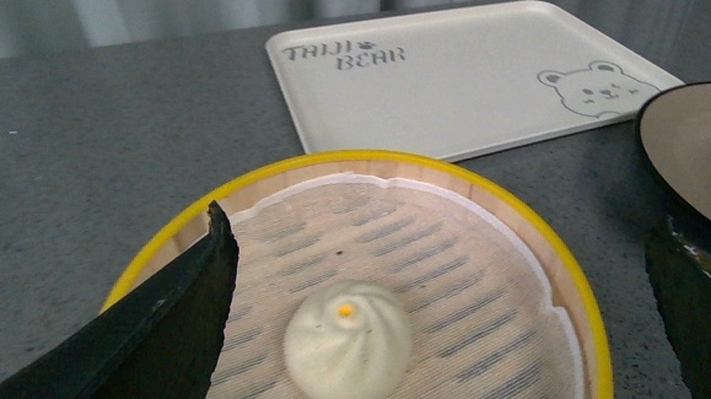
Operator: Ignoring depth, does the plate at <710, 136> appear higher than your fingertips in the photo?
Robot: Yes.
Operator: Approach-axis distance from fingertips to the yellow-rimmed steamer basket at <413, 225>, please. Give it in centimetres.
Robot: 15.8 centimeters.
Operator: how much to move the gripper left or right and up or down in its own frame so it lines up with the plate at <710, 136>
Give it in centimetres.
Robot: Right by 25.2 centimeters / down by 12.7 centimeters.
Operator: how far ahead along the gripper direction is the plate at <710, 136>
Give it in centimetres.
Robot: 26.8 centimeters.
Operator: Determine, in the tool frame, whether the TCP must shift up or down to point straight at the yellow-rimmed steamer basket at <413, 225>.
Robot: Down.
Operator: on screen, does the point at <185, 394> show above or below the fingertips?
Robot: Below.
